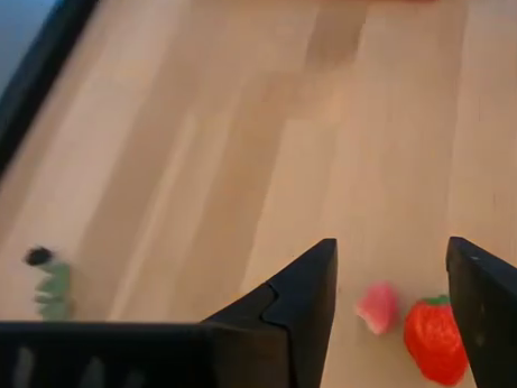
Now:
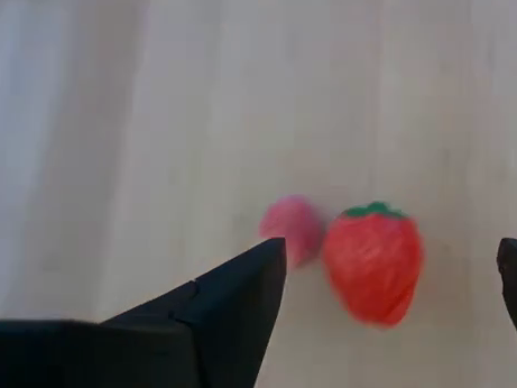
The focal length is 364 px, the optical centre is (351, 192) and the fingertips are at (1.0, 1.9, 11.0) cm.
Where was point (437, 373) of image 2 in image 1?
out of view
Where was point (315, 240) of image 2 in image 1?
[399, 318]
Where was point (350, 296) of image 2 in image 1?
[422, 362]
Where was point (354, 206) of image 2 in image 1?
[428, 296]
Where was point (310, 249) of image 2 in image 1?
[394, 324]
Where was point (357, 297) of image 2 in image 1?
[427, 364]
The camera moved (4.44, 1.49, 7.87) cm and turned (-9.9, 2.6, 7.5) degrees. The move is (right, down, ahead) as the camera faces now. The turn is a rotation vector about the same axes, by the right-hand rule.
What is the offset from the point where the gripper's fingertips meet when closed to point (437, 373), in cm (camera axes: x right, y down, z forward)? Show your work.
Match in image 1: out of view, so can't triangulate
Depth by eye ≈ 17.3 cm
Right of the camera = (x - centre x) · depth / focal length = (437 - 351) · 17.3 / 364 = 4.1 cm
Down from the camera = (y - centre y) · depth / focal length = (373 - 192) · 17.3 / 364 = 8.6 cm
Offset = (right, down, depth) - fingertips = (4.1, 8.6, 17.3) - (1.0, 1.9, 11.0) = (3.1, 6.7, 6.3) cm
Would closing now pinch that exact spot? no
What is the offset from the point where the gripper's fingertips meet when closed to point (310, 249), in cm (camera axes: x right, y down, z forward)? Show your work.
Match in image 1: (394, 324)
Lens distortion: small
With the camera's turn undone = (394, 324) rotated by (9.9, -2.6, -7.5) degrees = (388, 251)
Parallax in x = 388 - 310 = 78 px
Pixels from centre = 388 - 351 = 37 px
Depth = (focal length · move right - pixels from centre · move ahead) / parallax = (364 · 4.44 - 37 · 7.87) / 78 = (1616.16 - 291.19) / 78 = 1324.97 / 78 = 17.0 cm
Right of the camera = (x - centre x) · depth / focal length = (310 - 351) · 17.0 / 364 = -1.9 cm
Down from the camera = (y - centre y) · depth / focal length = (249 - 192) · 17.0 / 364 = 2.7 cm
Offset = (right, down, depth) - fingertips = (-1.9, 2.7, 17.0) - (1.0, 1.9, 11.0) = (-2.9, 0.8, 6.0) cm
Would closing now pinch that exact spot? no
